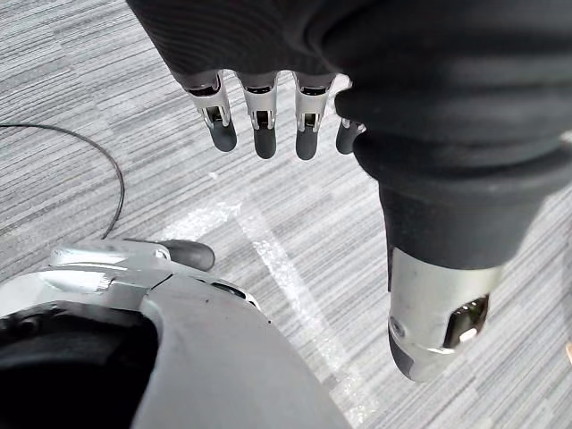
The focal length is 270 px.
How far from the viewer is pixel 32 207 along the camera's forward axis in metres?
0.49

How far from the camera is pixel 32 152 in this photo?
19.74 inches

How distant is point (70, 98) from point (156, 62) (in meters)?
0.18

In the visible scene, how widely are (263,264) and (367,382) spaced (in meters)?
0.38

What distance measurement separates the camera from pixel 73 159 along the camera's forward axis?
0.52 m

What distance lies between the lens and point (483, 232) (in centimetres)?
6.2

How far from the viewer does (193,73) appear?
0.10m

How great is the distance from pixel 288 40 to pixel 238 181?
0.53m

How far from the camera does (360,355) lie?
2.083 feet

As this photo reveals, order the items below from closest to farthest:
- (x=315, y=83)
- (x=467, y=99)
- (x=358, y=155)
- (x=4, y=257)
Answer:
(x=467, y=99)
(x=358, y=155)
(x=315, y=83)
(x=4, y=257)

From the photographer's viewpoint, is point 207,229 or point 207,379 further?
point 207,229

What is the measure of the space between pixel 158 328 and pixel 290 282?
49.4 centimetres

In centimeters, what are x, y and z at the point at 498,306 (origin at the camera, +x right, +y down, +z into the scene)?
(57.3, 23.4, 75.7)

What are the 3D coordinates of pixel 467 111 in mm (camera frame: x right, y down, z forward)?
(31, -20, 48)

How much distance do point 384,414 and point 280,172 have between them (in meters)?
0.63

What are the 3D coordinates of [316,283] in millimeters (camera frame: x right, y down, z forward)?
(54, 140, 615)

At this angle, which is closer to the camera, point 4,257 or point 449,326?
point 449,326

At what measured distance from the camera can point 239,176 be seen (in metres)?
0.58

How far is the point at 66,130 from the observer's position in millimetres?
516

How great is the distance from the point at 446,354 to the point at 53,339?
0.16 meters

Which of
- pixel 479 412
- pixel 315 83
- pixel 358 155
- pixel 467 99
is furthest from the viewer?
pixel 479 412

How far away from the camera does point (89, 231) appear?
511 millimetres
